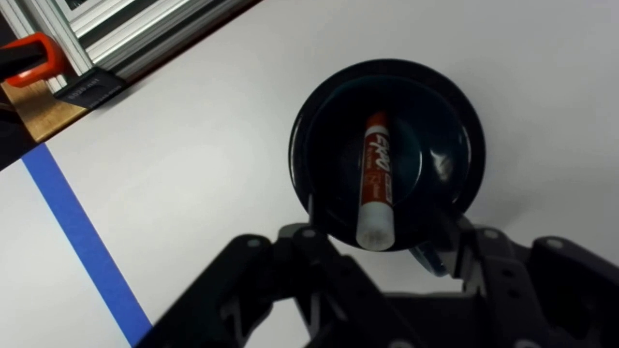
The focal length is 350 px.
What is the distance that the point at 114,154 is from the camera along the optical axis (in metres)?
0.29

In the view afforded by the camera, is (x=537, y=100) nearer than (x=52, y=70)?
No

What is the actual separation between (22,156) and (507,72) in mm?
403

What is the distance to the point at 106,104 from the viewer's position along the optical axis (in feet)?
0.98

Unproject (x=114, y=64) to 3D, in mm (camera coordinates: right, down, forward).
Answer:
(-150, -85, 271)

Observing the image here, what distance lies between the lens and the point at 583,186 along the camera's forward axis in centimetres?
27.5

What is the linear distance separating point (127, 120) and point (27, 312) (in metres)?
0.18

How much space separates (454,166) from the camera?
209mm

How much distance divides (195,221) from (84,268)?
0.10 meters

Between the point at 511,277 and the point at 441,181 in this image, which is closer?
the point at 511,277

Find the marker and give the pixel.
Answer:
(376, 177)

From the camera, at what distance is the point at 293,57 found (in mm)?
287

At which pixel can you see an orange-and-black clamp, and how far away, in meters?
(38,60), 0.249 meters

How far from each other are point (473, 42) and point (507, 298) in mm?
251

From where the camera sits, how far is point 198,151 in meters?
0.29

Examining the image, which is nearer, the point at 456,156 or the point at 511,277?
the point at 511,277

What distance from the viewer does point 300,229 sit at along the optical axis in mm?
127

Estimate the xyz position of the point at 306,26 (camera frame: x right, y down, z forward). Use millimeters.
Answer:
(-4, -121, 287)

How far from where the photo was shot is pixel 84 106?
0.29 meters
